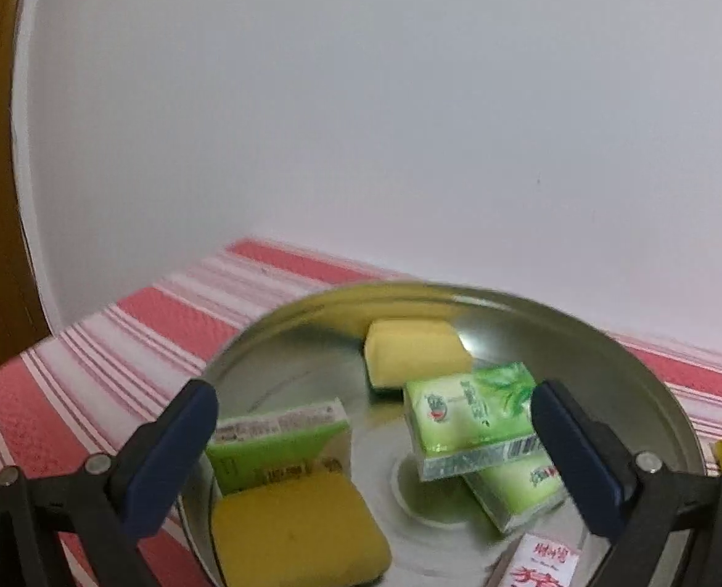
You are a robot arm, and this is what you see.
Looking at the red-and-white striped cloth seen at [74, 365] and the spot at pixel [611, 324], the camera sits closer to the red-and-white striped cloth seen at [74, 365].
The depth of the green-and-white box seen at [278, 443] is seventeen centimetres.
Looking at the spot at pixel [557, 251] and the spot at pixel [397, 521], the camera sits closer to the spot at pixel [397, 521].
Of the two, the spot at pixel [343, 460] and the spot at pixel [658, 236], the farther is the spot at pixel [658, 236].
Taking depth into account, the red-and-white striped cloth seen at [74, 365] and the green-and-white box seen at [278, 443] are twenty-three centimetres apart.
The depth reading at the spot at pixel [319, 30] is thirty-eight centimetres.
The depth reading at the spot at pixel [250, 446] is sixteen centimetres.
